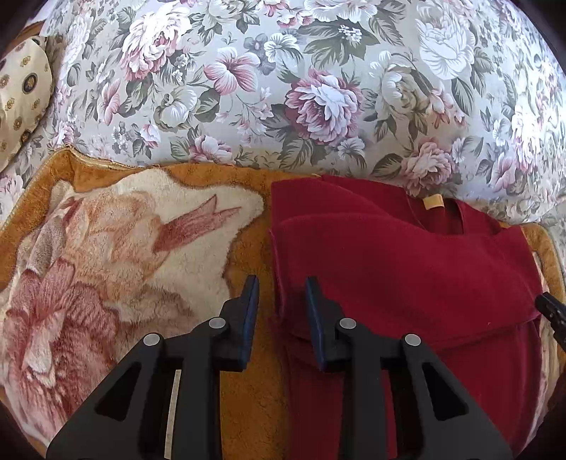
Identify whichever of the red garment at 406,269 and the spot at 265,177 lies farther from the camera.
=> the spot at 265,177
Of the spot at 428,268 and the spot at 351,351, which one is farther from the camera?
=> the spot at 428,268
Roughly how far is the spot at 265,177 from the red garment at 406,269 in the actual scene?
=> 0.180 metres
